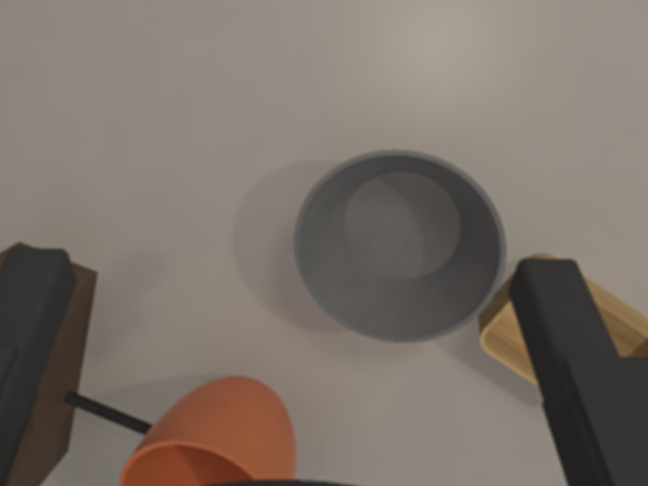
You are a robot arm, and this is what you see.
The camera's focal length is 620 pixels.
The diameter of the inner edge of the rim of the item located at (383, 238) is 86mm.
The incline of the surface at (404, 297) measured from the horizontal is 61 degrees.
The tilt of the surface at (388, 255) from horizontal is 0 degrees.
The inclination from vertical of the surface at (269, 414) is 12 degrees.
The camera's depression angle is 64 degrees.
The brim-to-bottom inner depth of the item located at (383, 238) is 29mm.
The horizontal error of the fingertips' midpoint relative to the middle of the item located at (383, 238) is 48mm.
